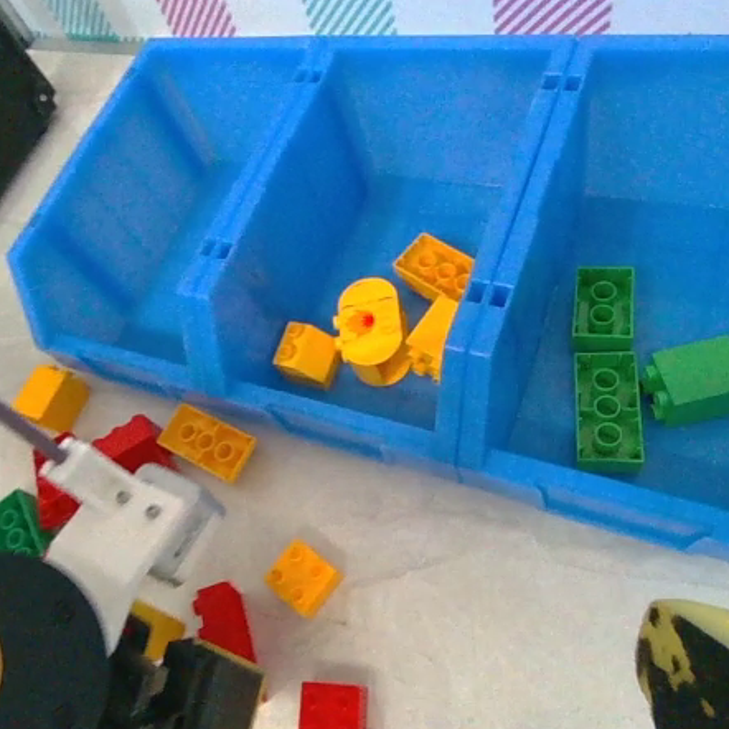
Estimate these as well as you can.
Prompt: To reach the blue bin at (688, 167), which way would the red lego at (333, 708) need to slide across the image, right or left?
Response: right

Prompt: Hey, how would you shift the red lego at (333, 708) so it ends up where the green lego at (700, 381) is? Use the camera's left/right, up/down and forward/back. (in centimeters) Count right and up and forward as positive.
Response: 18.6, 16.6, -0.2

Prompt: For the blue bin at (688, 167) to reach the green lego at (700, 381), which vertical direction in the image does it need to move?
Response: down

